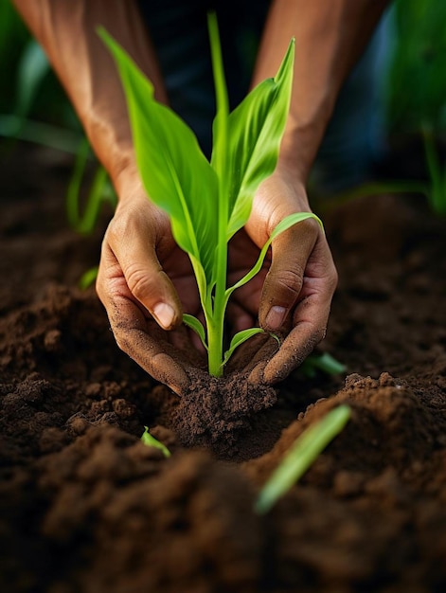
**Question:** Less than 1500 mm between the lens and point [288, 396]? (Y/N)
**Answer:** Y

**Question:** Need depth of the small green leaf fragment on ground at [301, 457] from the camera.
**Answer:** 461 mm

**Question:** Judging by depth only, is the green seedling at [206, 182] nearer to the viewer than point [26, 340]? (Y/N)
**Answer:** Y

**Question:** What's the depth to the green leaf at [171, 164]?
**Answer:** 553 mm

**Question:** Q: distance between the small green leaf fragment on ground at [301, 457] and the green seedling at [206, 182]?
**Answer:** 188 mm

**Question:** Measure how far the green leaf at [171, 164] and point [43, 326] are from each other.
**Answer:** 211 mm

